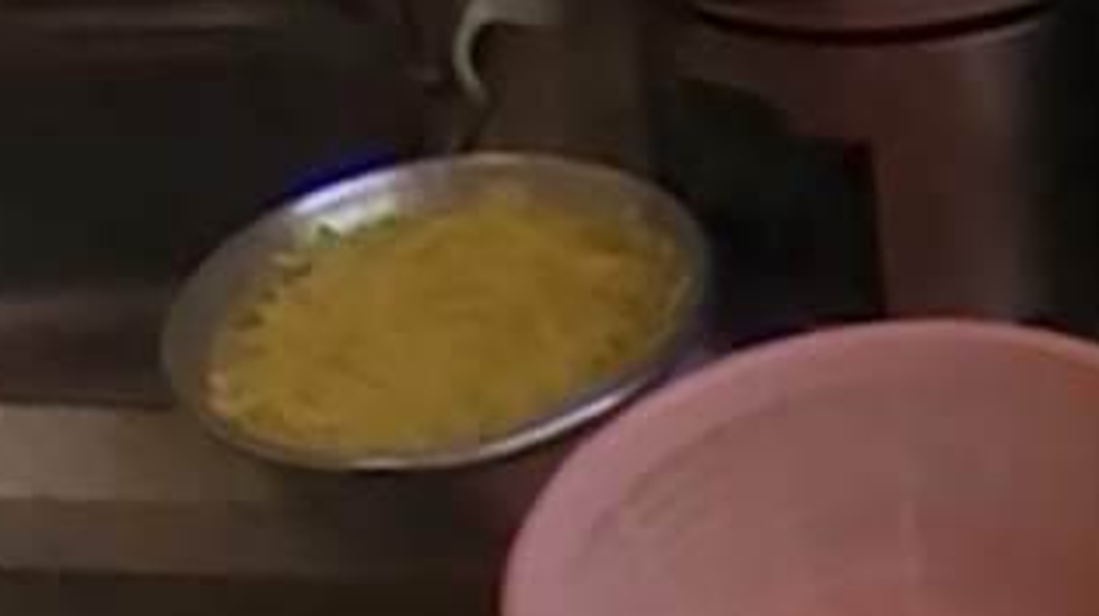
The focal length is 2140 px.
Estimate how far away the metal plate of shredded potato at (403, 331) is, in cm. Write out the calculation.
Edges: (166, 361), (711, 269)
Actual size ≈ 26.0 cm
Size in the image = sqrt((711 - 166)^2 + (361 - 269)^2) = 553 px
Distance = focal length * actual size / size in the image = 2140 * 26.0 / 553 = 100.6 cm
